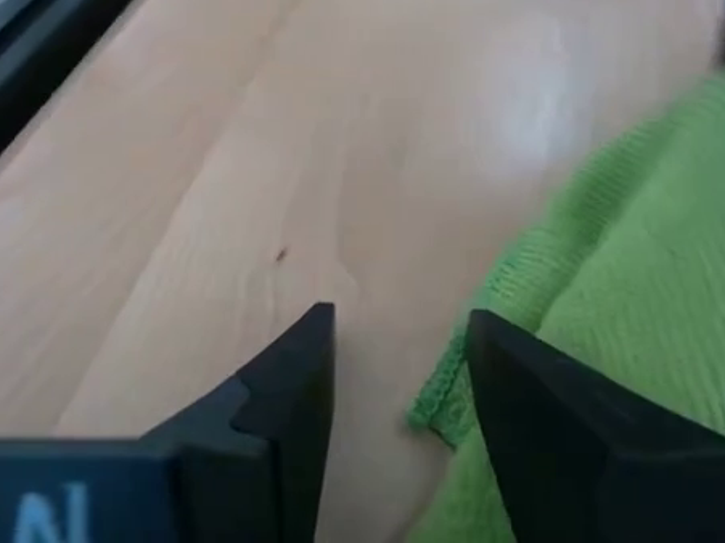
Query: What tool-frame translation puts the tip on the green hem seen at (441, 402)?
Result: Right: 6 millimetres, down: 6 millimetres and back: 12 millimetres.
